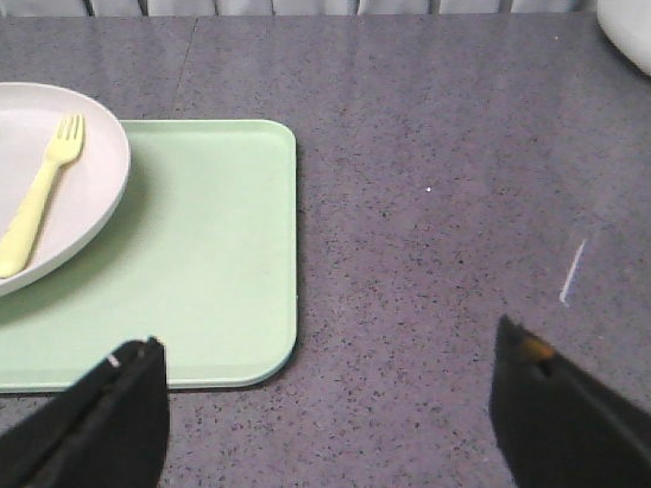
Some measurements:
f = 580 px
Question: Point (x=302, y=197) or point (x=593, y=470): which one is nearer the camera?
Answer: Point (x=593, y=470).

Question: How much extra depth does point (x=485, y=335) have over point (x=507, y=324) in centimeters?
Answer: 26.1 centimetres.

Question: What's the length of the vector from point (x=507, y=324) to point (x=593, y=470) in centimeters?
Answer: 3.4 centimetres.

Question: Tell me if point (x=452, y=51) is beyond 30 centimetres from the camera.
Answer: Yes.

